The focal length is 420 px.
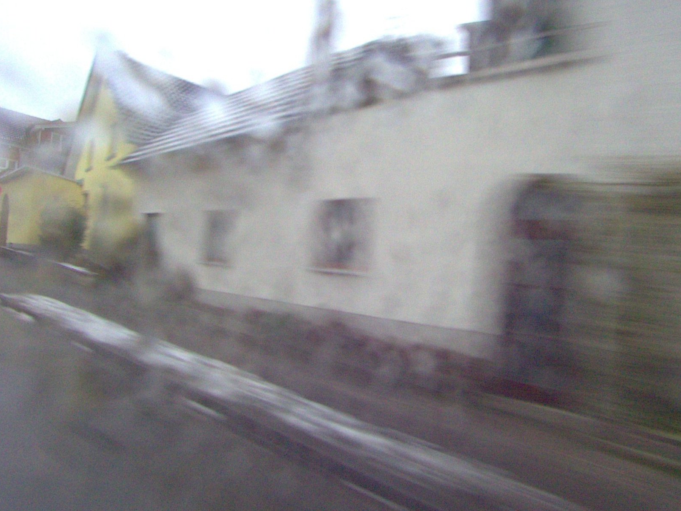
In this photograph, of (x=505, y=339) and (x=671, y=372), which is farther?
(x=505, y=339)

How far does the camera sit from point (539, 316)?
4858 millimetres

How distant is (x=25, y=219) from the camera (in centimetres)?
1951

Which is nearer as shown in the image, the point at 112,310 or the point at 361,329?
the point at 361,329

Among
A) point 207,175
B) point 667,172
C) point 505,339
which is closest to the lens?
point 667,172

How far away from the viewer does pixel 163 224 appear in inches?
409

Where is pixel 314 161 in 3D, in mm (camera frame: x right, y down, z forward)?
(-431, -1514, 7071)

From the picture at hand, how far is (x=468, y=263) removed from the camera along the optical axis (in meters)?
5.23

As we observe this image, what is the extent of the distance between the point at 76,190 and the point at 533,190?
21067mm

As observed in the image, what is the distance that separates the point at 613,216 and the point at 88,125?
22.4 m

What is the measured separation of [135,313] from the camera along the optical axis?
8200mm

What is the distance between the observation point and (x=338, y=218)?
22.7 ft

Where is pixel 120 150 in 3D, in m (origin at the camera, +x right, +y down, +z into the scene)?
(-8.29, -3.81, 16.03)

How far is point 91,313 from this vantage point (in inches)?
303

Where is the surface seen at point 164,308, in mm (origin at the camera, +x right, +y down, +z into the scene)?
(-3766, 1101, 9022)

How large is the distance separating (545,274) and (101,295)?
32.1 feet

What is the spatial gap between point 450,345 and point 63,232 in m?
16.4

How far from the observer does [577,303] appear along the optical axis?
4.65 metres

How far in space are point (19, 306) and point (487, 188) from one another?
8.33 m

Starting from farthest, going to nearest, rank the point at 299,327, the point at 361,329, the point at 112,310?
1. the point at 112,310
2. the point at 299,327
3. the point at 361,329

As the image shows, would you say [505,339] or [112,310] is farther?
[112,310]

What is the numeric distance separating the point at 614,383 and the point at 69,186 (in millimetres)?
22254

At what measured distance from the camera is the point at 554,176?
4872 millimetres
